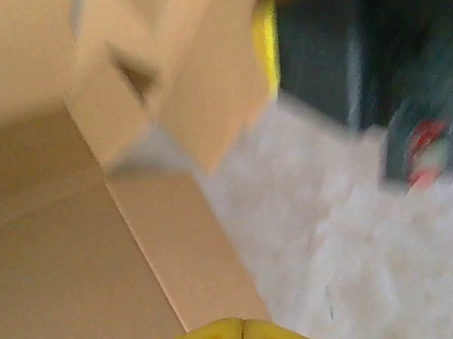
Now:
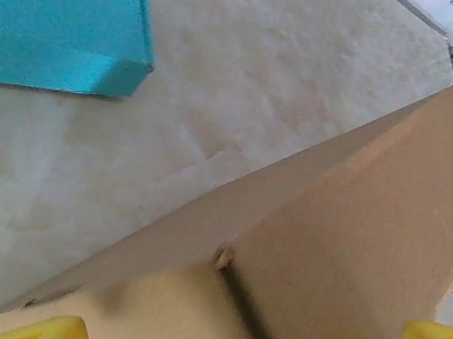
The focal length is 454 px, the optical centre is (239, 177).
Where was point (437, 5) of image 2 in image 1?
out of view
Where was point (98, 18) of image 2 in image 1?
out of view
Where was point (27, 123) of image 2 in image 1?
out of view
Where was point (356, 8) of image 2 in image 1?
out of view
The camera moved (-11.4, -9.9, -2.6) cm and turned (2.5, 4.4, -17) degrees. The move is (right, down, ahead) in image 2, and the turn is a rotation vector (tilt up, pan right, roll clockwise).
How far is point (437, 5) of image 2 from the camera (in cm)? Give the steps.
In image 1: out of view, so can't triangulate
Depth ≈ 62.8 cm
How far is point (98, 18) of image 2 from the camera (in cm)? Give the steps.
In image 1: out of view, so can't triangulate
Depth ≈ 21.2 cm
